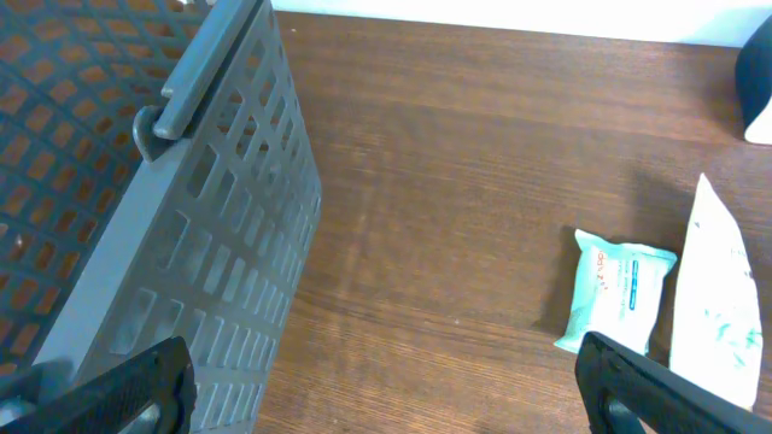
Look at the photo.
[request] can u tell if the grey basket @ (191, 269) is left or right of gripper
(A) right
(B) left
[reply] B
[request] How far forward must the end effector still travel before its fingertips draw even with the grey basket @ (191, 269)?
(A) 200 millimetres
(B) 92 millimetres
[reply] B
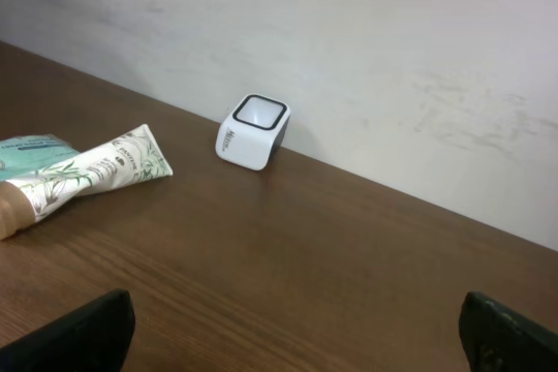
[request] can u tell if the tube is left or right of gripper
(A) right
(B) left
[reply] B
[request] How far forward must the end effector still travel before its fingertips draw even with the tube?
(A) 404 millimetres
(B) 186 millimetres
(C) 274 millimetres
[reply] B
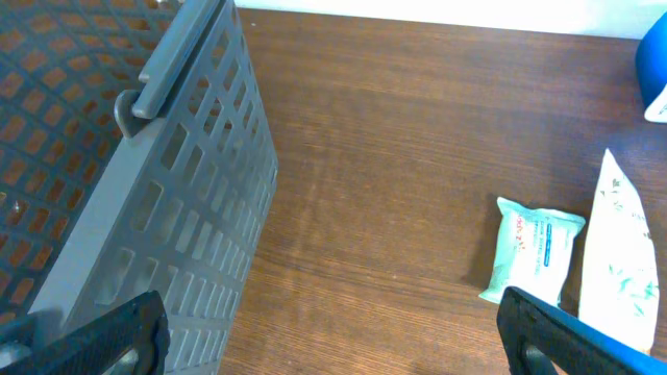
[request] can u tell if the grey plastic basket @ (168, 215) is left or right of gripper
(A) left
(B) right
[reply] A
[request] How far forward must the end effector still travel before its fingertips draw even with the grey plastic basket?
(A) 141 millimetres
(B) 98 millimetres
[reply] B
